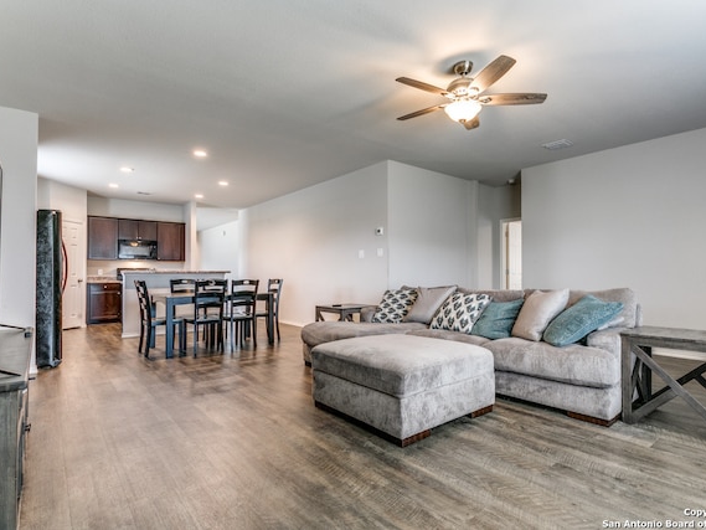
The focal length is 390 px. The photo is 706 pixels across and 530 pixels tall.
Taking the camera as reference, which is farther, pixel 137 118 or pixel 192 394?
pixel 137 118

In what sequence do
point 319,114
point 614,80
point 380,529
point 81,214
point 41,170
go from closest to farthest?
point 380,529, point 614,80, point 319,114, point 41,170, point 81,214

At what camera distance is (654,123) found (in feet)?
13.5

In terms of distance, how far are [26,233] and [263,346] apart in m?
2.78

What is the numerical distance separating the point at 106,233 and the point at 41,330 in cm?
471

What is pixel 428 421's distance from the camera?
2327 mm

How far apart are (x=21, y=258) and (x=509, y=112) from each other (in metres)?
4.97

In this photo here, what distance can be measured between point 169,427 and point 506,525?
2.06 m

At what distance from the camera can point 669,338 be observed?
230 centimetres

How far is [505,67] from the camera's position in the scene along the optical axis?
247 centimetres

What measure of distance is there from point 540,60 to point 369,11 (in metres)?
1.41

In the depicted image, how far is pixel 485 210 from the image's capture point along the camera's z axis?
7.31 meters

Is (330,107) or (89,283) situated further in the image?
(89,283)

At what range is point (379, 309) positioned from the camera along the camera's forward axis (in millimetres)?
4516

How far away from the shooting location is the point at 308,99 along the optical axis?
3.63 metres

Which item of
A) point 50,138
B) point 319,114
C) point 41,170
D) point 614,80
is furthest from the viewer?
point 41,170

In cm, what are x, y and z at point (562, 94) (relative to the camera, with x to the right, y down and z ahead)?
(189, -153, 348)

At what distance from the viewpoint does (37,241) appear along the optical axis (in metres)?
4.29

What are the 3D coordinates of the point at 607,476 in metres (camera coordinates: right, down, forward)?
(1.23, 1.02, 1.87)

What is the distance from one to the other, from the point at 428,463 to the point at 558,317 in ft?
5.39

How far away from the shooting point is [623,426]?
248 cm

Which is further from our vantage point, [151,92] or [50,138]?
[50,138]

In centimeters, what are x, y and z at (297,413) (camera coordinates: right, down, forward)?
(-39, 105, 277)
